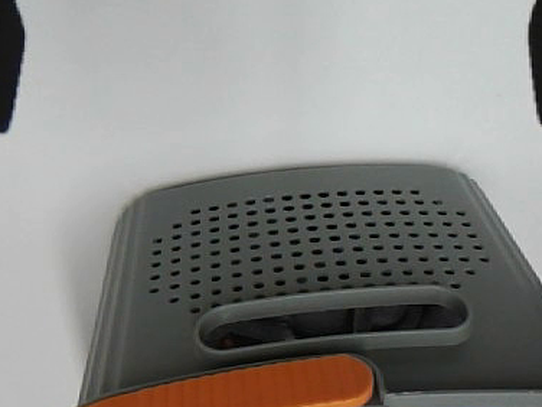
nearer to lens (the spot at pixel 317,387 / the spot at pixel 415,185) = The spot at pixel 317,387
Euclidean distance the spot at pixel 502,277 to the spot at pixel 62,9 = 253 millimeters
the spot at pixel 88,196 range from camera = 432 millimeters
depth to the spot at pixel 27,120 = 400 millimeters
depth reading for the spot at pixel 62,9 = 366 millimeters
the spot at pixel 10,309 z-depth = 481 millimeters
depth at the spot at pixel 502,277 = 342 millimeters
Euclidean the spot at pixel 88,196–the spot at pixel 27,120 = 57 millimeters
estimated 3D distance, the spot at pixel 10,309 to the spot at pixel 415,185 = 281 millimeters
